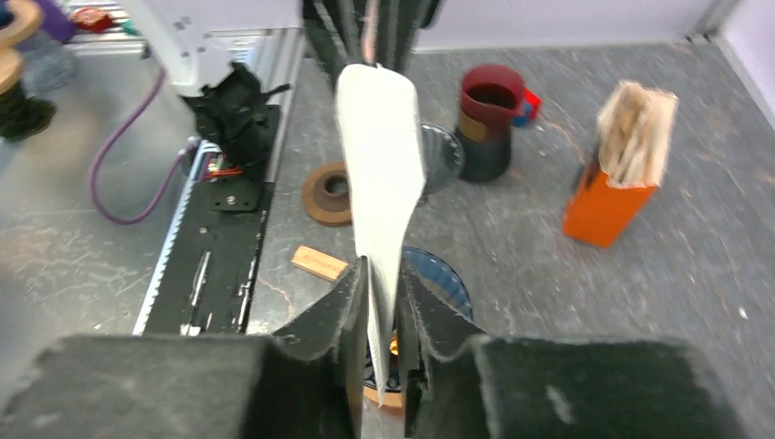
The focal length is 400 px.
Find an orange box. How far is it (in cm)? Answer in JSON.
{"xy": [620, 180], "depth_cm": 38.5}
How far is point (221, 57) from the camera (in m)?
0.444
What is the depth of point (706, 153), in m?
0.538
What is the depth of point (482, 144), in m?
0.482
